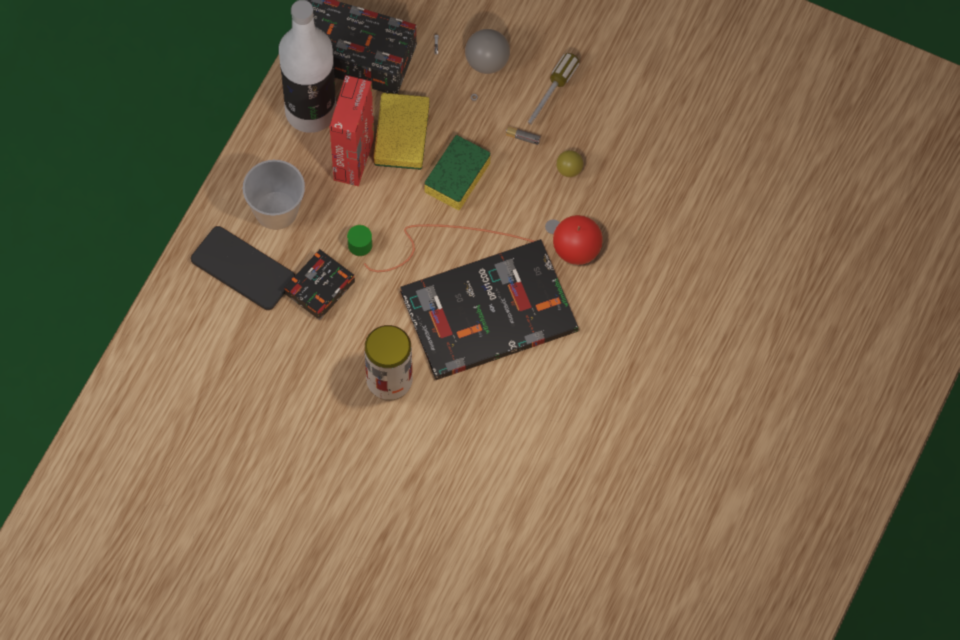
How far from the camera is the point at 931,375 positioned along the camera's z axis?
15.630ft

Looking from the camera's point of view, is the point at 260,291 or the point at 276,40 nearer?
the point at 260,291

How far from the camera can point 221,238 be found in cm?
483.6

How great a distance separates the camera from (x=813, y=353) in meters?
4.78

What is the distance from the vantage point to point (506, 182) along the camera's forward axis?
488.5cm

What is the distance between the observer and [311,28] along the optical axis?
4687 millimetres

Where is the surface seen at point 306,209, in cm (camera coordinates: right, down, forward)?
(-25.3, -16.1, 486.5)

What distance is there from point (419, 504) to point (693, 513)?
1.259 ft

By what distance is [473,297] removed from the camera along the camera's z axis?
188.60 inches

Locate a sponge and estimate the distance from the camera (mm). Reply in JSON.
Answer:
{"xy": [457, 172], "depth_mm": 4854}

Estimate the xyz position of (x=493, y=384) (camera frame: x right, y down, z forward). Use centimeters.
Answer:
(1.9, 9.2, 475.4)

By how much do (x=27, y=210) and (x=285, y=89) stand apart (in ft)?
3.01

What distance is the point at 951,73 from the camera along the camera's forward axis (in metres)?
4.96

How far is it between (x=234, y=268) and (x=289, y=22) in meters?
1.03

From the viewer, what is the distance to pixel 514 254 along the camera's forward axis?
15.809 ft

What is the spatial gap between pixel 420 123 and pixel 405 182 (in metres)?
0.09
